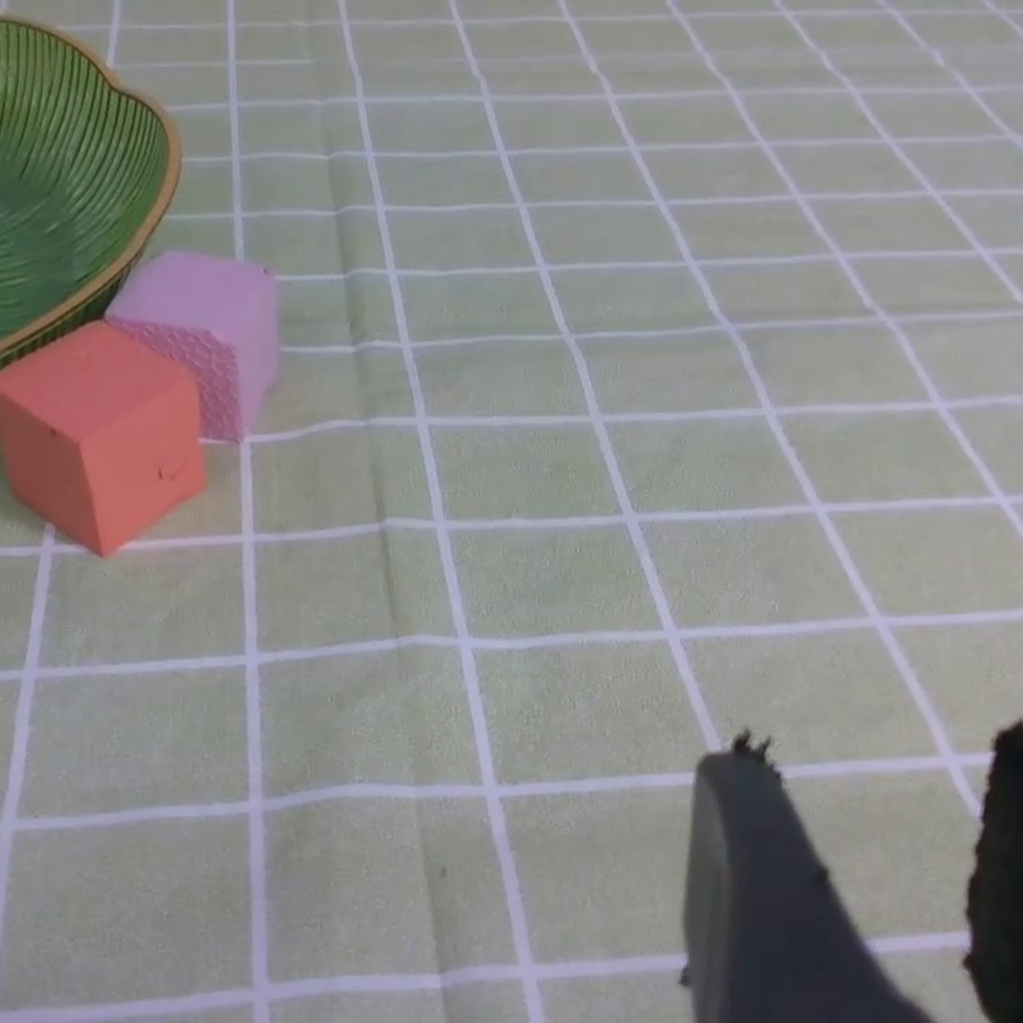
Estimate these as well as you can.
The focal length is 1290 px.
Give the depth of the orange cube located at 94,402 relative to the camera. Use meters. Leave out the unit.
0.315

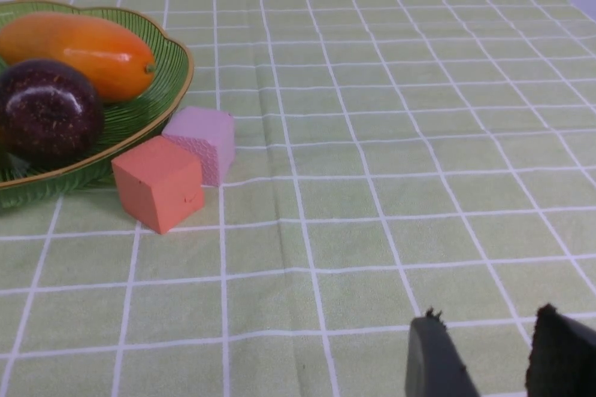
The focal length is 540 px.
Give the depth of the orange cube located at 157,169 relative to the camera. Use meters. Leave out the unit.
0.316

